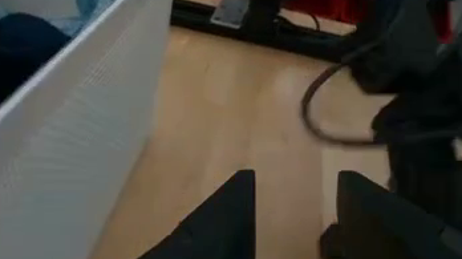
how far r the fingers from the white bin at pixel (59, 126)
Approximately 0.140 metres
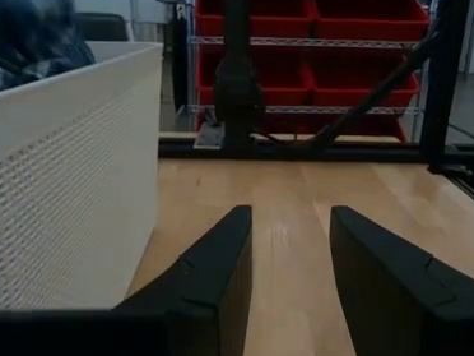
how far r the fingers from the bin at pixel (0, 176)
Approximately 0.115 metres
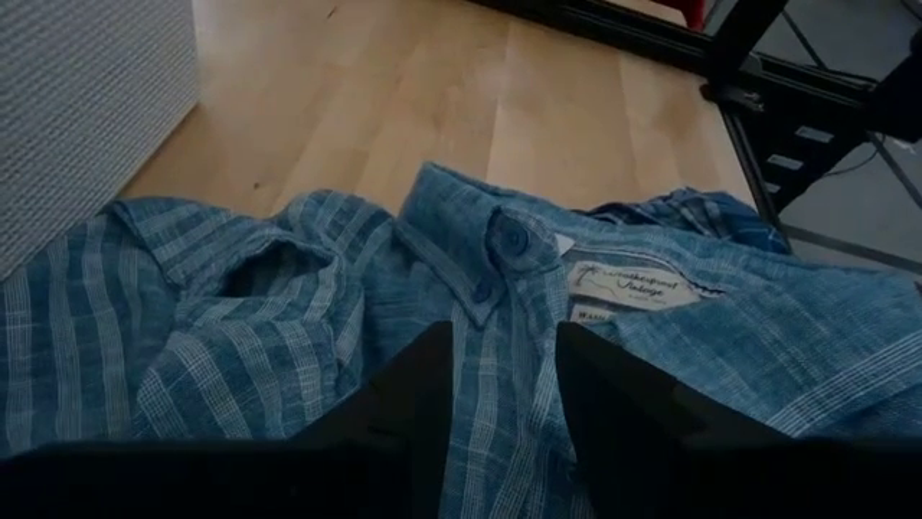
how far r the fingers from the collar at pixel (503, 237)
Approximately 0.068 metres
